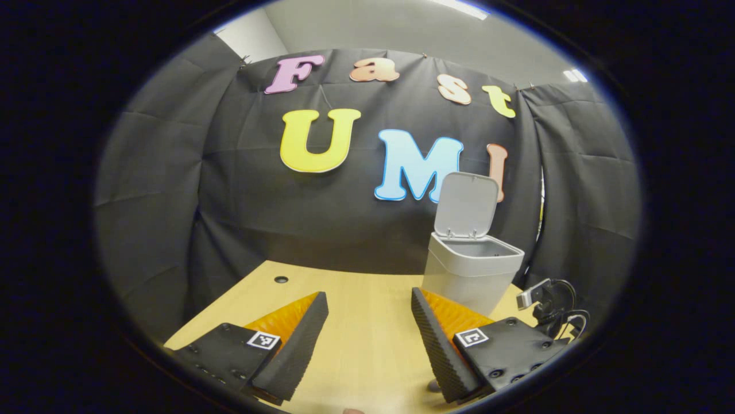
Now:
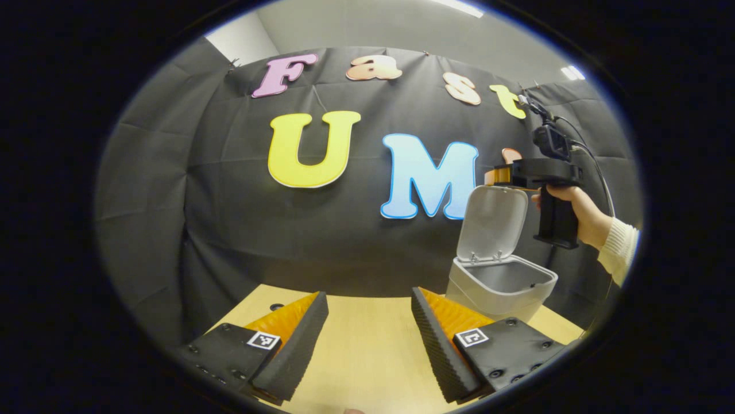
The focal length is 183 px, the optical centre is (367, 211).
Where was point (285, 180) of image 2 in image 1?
[294, 166]
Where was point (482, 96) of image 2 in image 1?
[473, 96]
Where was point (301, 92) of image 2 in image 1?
[309, 90]
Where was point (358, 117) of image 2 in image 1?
[359, 114]
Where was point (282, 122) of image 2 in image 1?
[293, 116]
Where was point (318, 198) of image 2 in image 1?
[322, 181]
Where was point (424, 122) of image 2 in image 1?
[416, 119]
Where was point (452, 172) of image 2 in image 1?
[438, 163]
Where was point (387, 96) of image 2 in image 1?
[385, 96]
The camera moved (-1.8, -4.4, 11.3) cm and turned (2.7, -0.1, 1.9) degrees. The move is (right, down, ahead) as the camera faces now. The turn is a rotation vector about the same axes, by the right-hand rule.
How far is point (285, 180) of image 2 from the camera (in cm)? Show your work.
In image 1: (294, 166)
Lens distortion: too large to triangulate
Depth by eye ~ 58.4 cm
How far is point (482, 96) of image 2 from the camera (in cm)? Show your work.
In image 1: (473, 96)
Lens distortion: too large to triangulate
Depth by eye ~ 59.5 cm
